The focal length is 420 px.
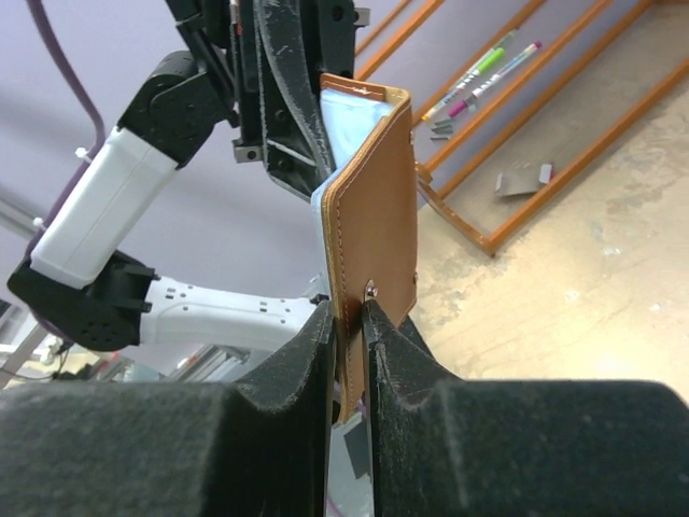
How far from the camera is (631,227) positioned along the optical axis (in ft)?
1.607

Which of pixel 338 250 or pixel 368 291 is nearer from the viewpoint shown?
pixel 338 250

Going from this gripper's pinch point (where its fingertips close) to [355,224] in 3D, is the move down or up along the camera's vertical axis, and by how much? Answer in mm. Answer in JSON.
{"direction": "up", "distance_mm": 28}

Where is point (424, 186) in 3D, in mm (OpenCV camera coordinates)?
(109, -115, 630)

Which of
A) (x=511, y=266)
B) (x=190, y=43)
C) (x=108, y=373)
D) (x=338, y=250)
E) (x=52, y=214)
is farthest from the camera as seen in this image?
(x=108, y=373)

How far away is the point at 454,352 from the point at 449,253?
0.567 ft

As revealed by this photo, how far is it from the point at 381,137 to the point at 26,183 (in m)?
0.683

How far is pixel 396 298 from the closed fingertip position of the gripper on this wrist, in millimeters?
38

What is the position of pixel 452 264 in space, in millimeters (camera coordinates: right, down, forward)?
(154, 0, 644)

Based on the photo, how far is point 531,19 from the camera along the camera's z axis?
23.63 inches

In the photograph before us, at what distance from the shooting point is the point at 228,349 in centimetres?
88.3

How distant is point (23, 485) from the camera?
0.030m

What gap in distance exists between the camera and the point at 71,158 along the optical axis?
2.014 ft

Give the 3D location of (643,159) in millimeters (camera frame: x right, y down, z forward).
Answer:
(370, -132, 530)

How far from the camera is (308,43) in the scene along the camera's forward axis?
0.224 meters

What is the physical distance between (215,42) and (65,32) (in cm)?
39.2

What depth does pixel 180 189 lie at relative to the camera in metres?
0.680

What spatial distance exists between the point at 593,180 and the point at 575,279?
0.155 metres

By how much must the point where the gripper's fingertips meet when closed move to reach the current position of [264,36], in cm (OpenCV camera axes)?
(-4.4, -13.3, 6.6)

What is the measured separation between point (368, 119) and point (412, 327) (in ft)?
1.546

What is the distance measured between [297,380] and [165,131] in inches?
11.74

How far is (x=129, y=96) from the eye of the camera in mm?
592

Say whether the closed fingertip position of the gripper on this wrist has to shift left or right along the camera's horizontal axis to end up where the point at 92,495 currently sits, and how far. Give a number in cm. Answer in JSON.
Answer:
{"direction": "left", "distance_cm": 1.7}

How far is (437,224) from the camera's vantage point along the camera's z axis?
720 millimetres

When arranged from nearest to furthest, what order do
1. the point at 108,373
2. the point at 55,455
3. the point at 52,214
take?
the point at 55,455
the point at 52,214
the point at 108,373

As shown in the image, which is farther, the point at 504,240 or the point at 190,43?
the point at 504,240

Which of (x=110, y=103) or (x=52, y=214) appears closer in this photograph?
(x=52, y=214)
